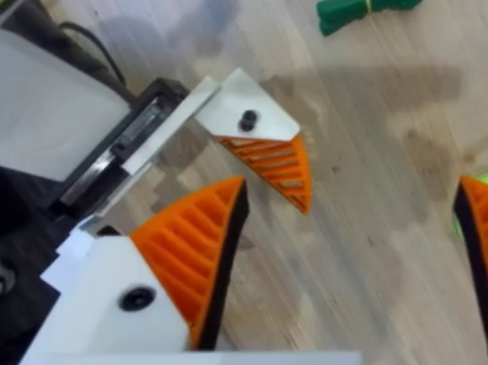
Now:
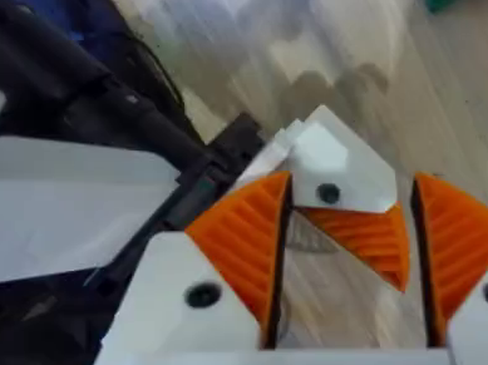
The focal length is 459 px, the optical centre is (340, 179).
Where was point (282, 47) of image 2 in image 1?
[205, 62]
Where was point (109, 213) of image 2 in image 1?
[80, 121]
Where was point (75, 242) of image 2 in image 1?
[50, 141]
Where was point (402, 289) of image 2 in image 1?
[307, 210]
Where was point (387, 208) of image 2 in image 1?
[292, 137]
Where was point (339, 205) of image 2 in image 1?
[254, 134]
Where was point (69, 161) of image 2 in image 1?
[59, 66]
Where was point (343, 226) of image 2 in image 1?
[257, 154]
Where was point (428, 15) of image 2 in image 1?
[322, 38]
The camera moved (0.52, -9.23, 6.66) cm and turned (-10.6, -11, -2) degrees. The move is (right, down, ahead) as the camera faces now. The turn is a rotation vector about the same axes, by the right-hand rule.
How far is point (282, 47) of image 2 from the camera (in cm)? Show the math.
Same point in image 1: (205, 62)
Lens distortion: small
Corrected for the turn = (205, 62) rotated by (10.6, 11, 2) degrees = (297, -31)
Parallax in y = -31 - 47 = -78 px
Pixels from centre = -31 - 179 = -210 px
Depth = (focal length × move down - pixels from centre × move ahead) / parallax = (459 × (-9.23) - (-210) × 6.66) / (-78) = (-4236.57 - (-1398.6)) / (-78) = -2837.97 / (-78) = 36.4 cm
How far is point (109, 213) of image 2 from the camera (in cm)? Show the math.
Same point in image 1: (80, 121)
Lens distortion: small
Corrected for the turn = (80, 121) rotated by (10.6, 11, 2) degrees = (182, 33)
Parallax in y = 33 - 213 = -180 px
Pixels from centre = 33 - 179 = -146 px
Depth = (focal length × move down - pixels from centre × move ahead) / parallax = (459 × (-9.23) - (-146) × 6.66) / (-180) = (-4236.57 - (-972.36)) / (-180) = -3264.21 / (-180) = 18.1 cm
